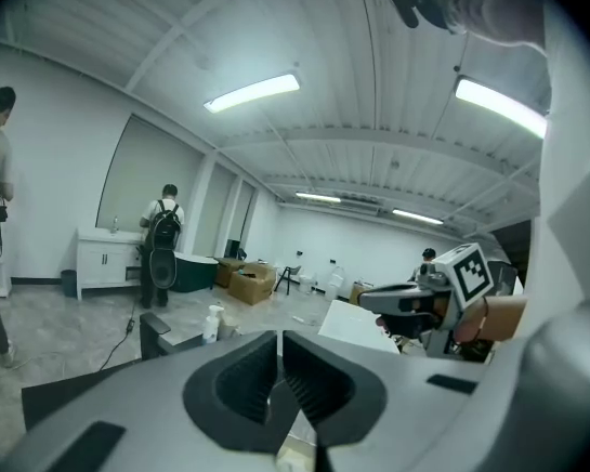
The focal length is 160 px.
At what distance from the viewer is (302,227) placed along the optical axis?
5107 mm

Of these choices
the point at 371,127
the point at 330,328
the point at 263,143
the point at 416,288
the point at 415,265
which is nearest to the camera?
the point at 416,288

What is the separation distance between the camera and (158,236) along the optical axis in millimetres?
1470

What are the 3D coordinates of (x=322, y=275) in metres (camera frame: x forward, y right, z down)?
(4.776, 0.817, 1.170)

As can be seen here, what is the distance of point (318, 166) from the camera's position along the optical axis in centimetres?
324.9

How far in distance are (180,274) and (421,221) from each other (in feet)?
18.574

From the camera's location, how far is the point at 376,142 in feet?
6.100

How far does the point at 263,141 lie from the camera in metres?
2.475

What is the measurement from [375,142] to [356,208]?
264.8cm

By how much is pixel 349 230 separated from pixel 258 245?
107.22 inches

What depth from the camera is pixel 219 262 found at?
310.9 cm

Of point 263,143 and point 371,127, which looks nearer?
point 371,127

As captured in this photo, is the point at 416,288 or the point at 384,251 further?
the point at 384,251

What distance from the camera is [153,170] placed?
204.6 centimetres

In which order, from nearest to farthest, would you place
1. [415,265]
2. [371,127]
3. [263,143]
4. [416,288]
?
[416,288] → [371,127] → [263,143] → [415,265]

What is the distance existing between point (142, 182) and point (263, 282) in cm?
272.0

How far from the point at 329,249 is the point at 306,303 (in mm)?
1850

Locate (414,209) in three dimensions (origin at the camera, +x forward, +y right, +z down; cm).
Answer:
(359.1, 290.5, -67.9)

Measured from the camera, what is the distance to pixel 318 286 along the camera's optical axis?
15.607 feet

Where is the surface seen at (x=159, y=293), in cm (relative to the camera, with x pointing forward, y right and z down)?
(164.6, -176.6, 74.4)

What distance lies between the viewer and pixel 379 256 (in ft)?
14.301

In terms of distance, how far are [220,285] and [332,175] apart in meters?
3.375

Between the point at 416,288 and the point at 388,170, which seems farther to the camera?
the point at 388,170
